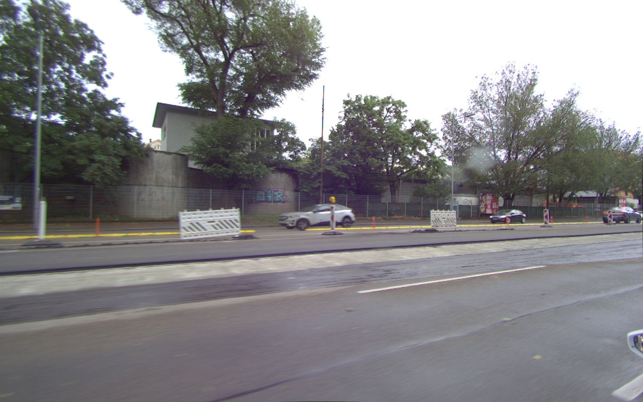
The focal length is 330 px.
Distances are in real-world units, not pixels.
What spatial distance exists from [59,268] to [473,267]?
9.07 m

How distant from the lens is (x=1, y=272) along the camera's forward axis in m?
6.26

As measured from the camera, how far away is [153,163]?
24253mm

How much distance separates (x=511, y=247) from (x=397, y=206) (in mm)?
22860

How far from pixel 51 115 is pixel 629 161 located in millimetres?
79924

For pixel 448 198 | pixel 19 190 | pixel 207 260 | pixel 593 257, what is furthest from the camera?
pixel 448 198

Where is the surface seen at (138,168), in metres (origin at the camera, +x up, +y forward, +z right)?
(2.42, 23.98, -13.53)

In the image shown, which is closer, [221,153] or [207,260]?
[207,260]

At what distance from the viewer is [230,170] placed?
84.4 ft

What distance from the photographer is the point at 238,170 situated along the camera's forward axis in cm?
2512

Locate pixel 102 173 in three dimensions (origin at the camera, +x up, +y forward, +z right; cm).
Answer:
(174, 1974, -1325)

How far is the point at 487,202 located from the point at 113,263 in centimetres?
4370

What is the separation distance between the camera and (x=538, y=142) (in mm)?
42169

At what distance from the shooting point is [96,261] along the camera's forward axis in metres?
7.23

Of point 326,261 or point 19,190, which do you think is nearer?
point 326,261

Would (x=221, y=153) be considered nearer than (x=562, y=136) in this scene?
Yes

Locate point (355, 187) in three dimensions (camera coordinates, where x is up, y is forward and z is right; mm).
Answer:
(1619, 33821, 3254)

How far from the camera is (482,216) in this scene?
42.0 metres

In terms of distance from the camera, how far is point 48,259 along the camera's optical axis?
23.8 feet

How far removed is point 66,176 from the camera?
902 inches

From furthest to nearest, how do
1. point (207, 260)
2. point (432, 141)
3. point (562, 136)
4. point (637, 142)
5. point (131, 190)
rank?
point (637, 142)
point (562, 136)
point (432, 141)
point (131, 190)
point (207, 260)

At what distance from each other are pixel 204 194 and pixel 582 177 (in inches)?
1858

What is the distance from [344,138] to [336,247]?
78.1ft
